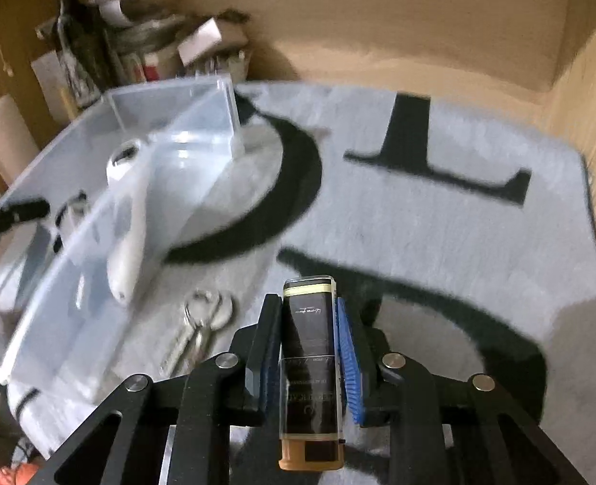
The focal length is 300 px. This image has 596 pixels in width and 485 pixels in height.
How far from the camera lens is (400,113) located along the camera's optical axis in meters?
0.28

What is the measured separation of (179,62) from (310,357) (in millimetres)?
425

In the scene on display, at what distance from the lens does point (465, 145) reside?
24.4 cm

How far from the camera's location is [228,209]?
223 millimetres

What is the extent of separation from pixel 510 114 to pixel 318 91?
0.27 m

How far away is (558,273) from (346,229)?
0.16 meters

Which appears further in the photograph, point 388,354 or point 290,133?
point 290,133

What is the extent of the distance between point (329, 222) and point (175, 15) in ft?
1.29

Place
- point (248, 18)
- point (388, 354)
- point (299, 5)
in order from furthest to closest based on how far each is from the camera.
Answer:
point (248, 18), point (299, 5), point (388, 354)

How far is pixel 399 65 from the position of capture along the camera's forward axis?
324 millimetres

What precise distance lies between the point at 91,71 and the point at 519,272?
49.6cm

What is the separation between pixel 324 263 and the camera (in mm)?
185

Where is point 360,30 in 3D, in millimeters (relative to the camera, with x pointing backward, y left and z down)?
(-305, -79, -272)

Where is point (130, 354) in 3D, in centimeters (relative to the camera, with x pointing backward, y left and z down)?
(-15.5, 10.4, 7.0)

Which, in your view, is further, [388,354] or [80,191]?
[80,191]

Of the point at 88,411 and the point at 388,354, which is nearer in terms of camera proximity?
the point at 388,354

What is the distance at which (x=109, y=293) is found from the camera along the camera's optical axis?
0.557 ft

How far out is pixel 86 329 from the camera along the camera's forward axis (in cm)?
16.5

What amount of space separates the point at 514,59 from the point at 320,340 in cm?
39.8

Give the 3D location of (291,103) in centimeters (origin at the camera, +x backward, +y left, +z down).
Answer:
(-31.7, 0.9, -16.1)

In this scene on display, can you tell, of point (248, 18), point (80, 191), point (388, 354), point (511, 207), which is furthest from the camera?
point (248, 18)

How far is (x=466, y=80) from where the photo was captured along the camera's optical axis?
0.30 meters

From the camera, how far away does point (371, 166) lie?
0.24 m
